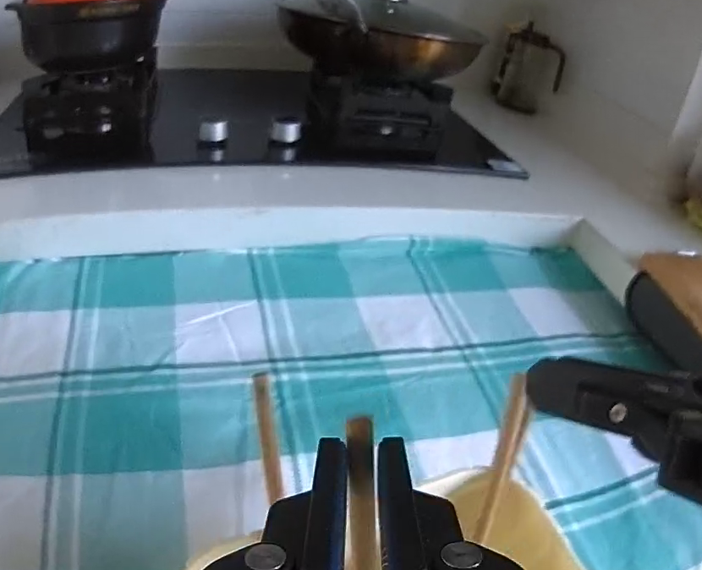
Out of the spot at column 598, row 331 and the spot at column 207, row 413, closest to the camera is the spot at column 207, row 413.
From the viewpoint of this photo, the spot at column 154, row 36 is 65.1 cm away.
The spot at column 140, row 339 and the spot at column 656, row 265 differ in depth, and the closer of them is the spot at column 140, row 339.
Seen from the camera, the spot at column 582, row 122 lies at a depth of 89.1 cm.
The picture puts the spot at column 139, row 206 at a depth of 47.7 cm.
